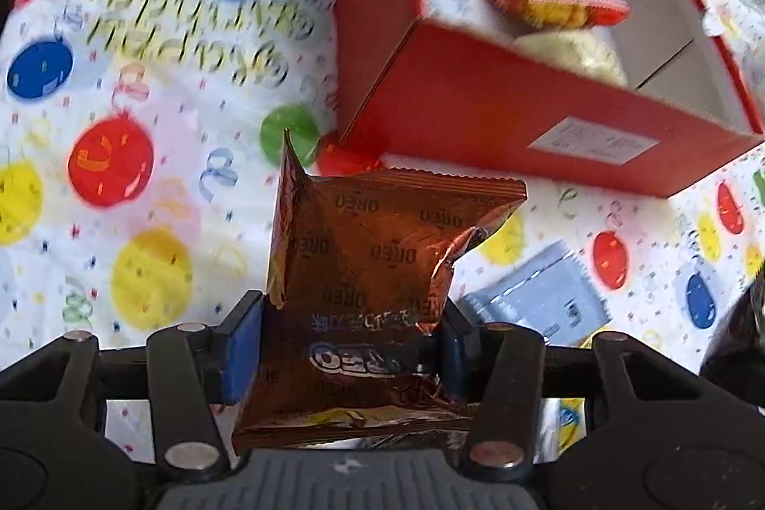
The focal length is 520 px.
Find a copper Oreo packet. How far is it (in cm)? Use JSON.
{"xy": [364, 250], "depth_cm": 13.4}
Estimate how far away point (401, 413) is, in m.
0.125
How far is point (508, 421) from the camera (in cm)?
6.8
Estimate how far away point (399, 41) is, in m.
0.214
